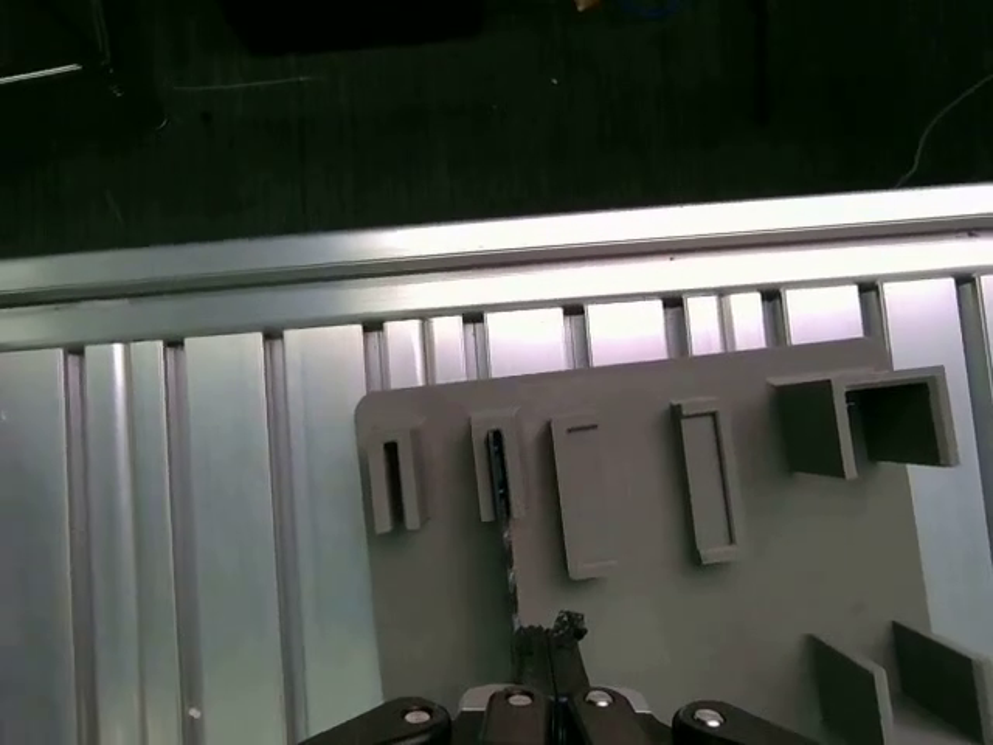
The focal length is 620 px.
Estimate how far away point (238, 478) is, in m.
0.237
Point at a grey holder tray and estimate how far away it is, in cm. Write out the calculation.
Location: (671, 520)
Edge pixels: (375, 595), (915, 541)
Span in the image = √((915 − 375)² + (595 − 541)²) = 543 px
Actual span ≈ 20.7 cm
Depth = focal length × actual span / span in the image = 620 × 20.7 / 543 = 23.6 cm
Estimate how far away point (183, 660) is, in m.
0.234
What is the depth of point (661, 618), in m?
0.230
